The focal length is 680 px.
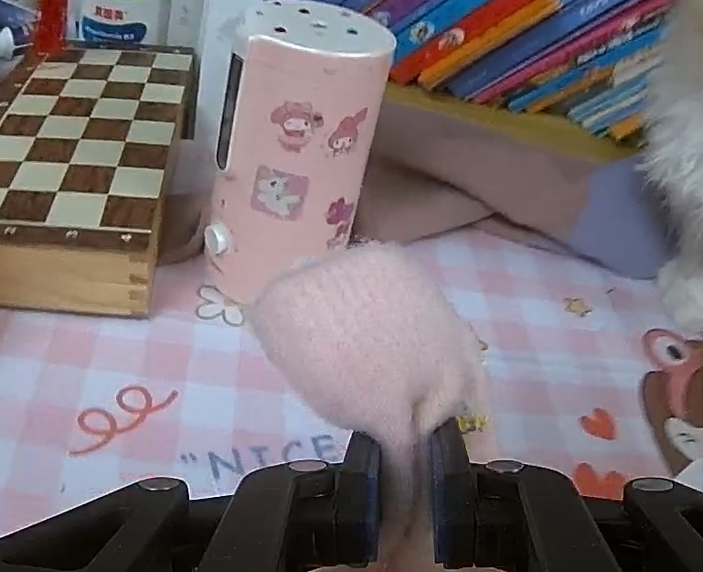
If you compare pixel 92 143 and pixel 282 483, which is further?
pixel 92 143

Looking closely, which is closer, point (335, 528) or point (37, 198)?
point (335, 528)

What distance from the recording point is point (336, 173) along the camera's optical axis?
0.351 metres

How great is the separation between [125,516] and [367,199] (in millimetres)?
391

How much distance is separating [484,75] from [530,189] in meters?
0.156

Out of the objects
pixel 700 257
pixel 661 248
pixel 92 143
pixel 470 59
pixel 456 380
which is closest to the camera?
pixel 456 380

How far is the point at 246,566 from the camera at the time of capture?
74 millimetres

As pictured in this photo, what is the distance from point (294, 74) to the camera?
1.012 feet

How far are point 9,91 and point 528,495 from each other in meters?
0.486

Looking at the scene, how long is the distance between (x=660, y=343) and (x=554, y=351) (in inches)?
3.82

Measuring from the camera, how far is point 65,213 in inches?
13.95

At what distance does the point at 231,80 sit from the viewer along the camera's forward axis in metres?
0.322

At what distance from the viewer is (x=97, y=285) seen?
1.159ft

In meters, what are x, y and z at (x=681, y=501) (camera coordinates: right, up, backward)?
(0.046, -0.031, -0.084)

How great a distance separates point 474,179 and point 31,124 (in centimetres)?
31.8

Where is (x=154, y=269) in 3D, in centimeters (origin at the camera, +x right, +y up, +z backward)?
(-12.1, 1.0, -40.9)

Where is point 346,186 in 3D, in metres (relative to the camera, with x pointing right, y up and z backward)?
(-0.003, 0.053, -0.361)

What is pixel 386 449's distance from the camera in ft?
0.439

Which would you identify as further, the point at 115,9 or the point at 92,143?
the point at 115,9

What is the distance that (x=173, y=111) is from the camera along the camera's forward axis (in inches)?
18.27

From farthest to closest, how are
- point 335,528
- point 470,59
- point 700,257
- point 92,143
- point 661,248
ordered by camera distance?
point 470,59 → point 661,248 → point 700,257 → point 92,143 → point 335,528

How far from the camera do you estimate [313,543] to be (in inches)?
3.83

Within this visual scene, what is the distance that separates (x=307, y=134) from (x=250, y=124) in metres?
0.029
